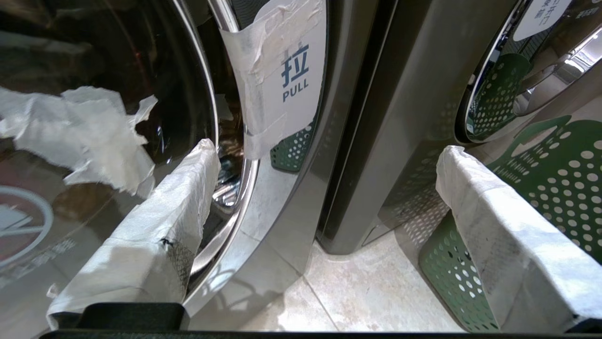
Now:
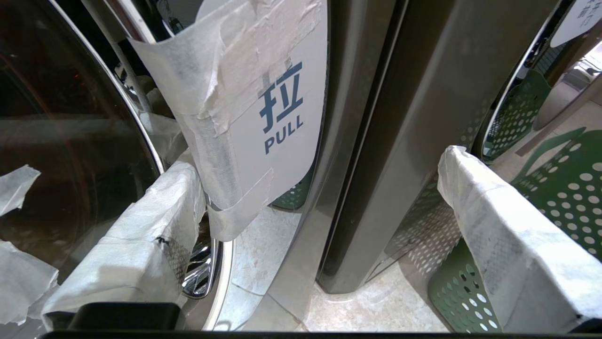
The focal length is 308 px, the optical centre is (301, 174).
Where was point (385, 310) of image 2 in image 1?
[378, 272]
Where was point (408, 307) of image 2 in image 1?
[399, 271]
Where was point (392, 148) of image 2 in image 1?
[380, 118]
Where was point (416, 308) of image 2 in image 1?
[406, 272]
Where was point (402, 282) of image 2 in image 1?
[396, 249]
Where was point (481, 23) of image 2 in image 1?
[448, 23]
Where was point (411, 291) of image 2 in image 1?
[403, 257]
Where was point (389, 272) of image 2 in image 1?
[384, 239]
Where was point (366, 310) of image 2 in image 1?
[361, 270]
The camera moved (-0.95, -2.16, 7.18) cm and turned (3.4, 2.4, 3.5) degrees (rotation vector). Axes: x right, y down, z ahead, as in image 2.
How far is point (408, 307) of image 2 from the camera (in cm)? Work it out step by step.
Match in image 1: (399, 271)
Lens distortion: small
Without the rotation = (399, 271) rotated by (-3.4, -2.4, -3.5) degrees = (393, 284)
Disparity in y = 284 − 307 = -23 px
Pixels from centre = 284 − 174 = 110 px
Depth = (focal length × move down − pixels from centre × move ahead) / disparity = (308 × (-2.16) − 110 × 7.18) / (-23) = (-665.28 − 789.8) / (-23) = -1455.08 / (-23) = 63.3 cm
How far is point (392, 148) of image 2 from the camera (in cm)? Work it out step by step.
Match in image 1: (380, 118)
Lens distortion: small
Without the rotation = (380, 118) rotated by (-3.4, -2.4, -3.5) degrees = (363, 133)
Disparity in x = 363 − 392 = -29 px
Pixels from centre = 363 − 301 = 62 px
Depth = (focal length × move right − pixels from centre × move ahead) / disparity = (308 × (-0.95) − 62 × 7.18) / (-29) = (-292.6 − 445.16) / (-29) = -737.76 / (-29) = 25.4 cm
